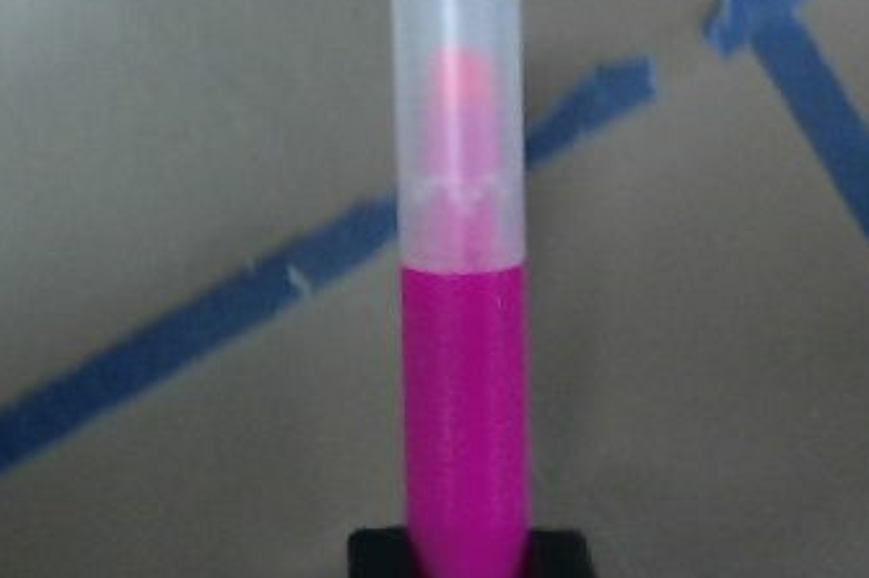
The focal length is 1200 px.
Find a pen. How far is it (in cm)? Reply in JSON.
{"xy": [455, 19], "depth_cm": 14.0}
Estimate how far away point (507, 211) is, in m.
0.142
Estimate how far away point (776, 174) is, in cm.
20.6
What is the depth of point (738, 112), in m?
0.205
